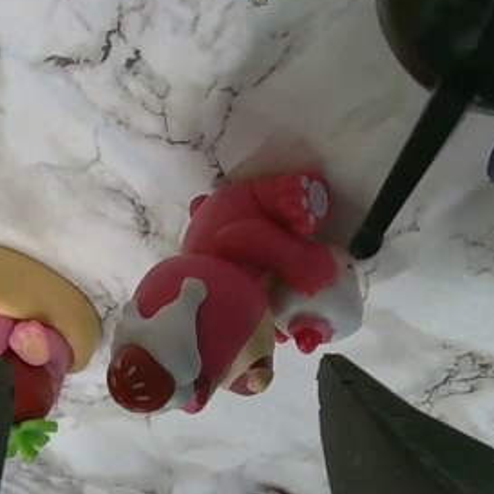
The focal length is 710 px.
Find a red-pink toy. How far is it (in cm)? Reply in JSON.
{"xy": [194, 332], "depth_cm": 13.8}
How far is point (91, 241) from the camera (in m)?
0.226
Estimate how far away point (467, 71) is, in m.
0.073
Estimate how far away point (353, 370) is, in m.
0.134
